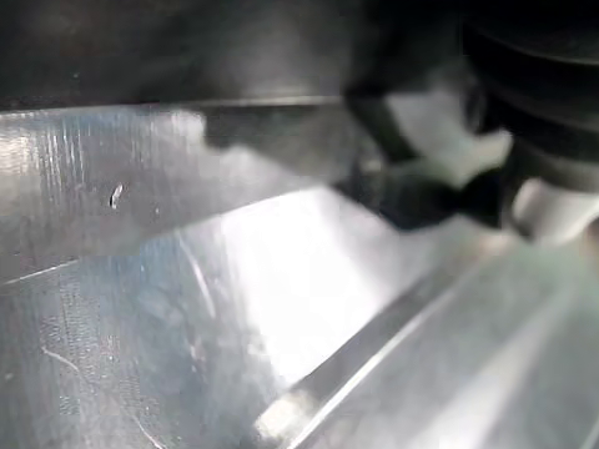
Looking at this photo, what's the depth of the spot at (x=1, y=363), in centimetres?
Roughly 8.7 cm
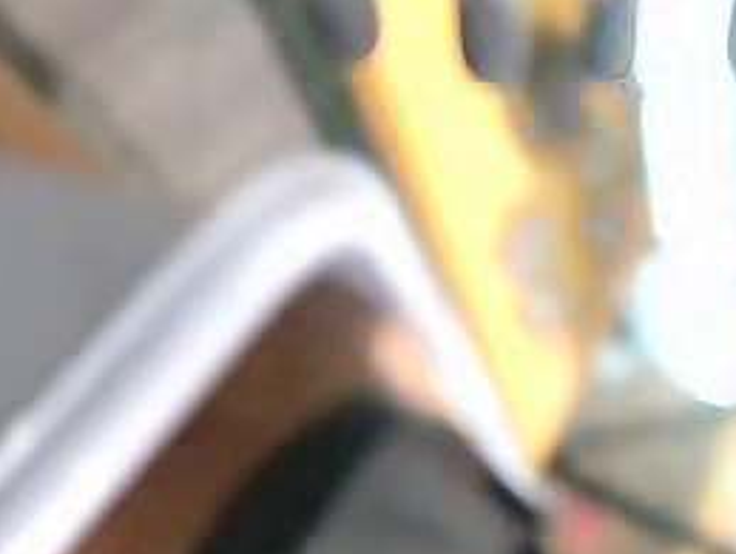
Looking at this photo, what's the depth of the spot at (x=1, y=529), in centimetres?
Roughly 25.1 cm
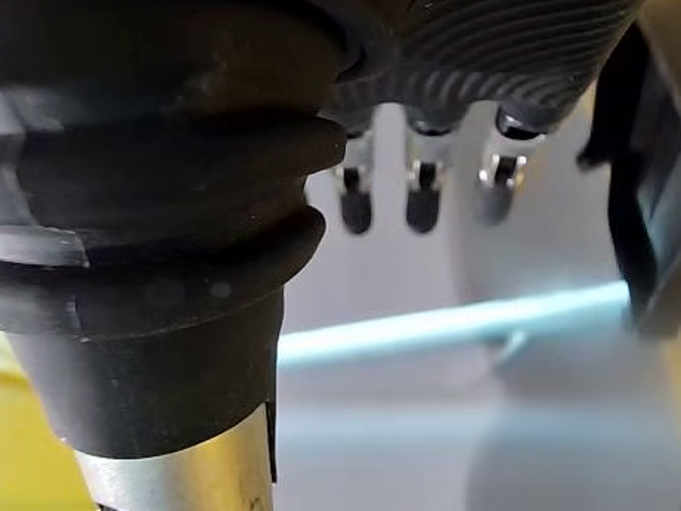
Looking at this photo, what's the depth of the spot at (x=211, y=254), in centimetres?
Roughly 6.2 cm
